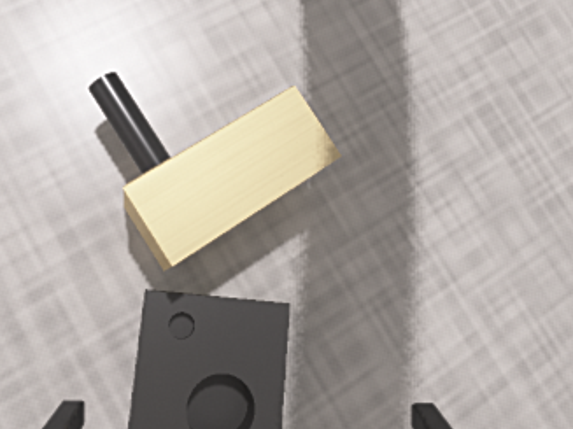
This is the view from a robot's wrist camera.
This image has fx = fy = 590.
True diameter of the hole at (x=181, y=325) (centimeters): 1.0 cm
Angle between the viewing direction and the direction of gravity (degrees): 17°
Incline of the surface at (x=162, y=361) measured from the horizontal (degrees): 0°
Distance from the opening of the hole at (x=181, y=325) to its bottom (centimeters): 0.5 cm
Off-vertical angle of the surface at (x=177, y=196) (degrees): 90°
